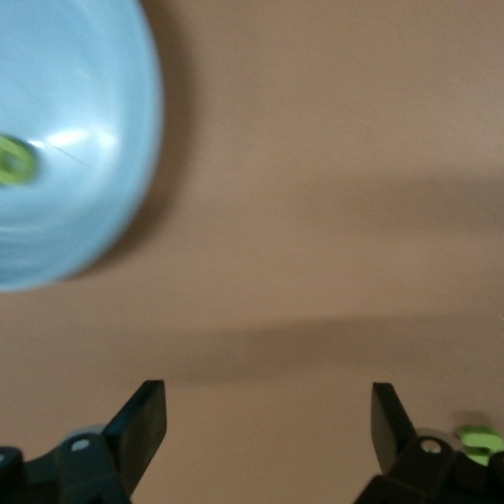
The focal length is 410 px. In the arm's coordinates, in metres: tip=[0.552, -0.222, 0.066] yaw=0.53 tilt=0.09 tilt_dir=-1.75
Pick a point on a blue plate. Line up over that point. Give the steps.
Blue plate: at (69, 221)
Going straight down, the gripper lands at: (282, 344)
Error right in the picture ≈ -0.112 m
Error up in the picture ≈ 0.074 m
Picture right, in the arm's axes = (cos(yaw), sin(yaw)) = (cos(0.53), sin(0.53)) = (0.863, 0.506)
Picture up, in the arm's axes = (-sin(yaw), cos(yaw)) = (-0.506, 0.863)
Move = error right × picture right + error up × picture up = -0.112 × (0.863, 0.506) + 0.074 × (-0.506, 0.863) = (-0.134, 0.007) m
New position = tip + move = (0.552, -0.222) + (-0.134, 0.007) = (0.418, -0.215) m
Distance to move = √((-0.134)² + 0.007²) = 0.134 m
Already lined up (within 0.02 m)? 0.134 ≥ 0.02, so no
